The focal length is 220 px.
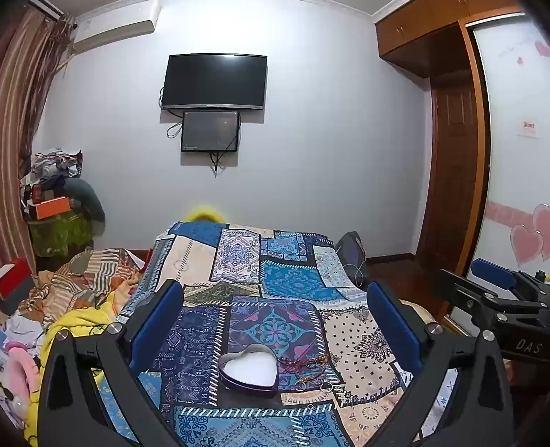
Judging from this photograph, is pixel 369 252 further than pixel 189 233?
Yes

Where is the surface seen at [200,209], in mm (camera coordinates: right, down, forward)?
(-553, -104, 1569)

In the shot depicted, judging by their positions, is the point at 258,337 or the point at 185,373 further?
the point at 258,337

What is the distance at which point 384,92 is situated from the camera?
1.58 metres

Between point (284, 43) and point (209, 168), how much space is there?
1183 millimetres

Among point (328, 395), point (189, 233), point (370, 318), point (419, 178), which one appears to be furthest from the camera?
point (419, 178)

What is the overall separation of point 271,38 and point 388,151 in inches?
55.64

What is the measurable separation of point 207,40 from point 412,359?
193.7 centimetres

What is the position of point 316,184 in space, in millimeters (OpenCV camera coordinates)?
(325, -306, 1699)

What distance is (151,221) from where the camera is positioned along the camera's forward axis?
4.943ft

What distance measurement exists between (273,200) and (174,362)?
1429 mm

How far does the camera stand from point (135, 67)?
113.4 cm

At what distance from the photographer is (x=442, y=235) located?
5.486 feet

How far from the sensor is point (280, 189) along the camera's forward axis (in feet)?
5.42

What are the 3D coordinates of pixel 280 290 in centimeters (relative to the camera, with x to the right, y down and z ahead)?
(1.7, 20.5, 65.9)

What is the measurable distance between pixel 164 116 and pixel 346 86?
146.4cm

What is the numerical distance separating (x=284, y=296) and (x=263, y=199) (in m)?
1.11

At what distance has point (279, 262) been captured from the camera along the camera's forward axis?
850mm

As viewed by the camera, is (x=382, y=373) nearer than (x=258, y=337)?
Yes

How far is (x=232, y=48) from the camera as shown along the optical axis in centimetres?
126.4

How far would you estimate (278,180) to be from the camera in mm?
1630

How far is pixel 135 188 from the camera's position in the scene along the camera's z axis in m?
1.41

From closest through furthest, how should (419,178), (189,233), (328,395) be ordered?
(328,395)
(189,233)
(419,178)
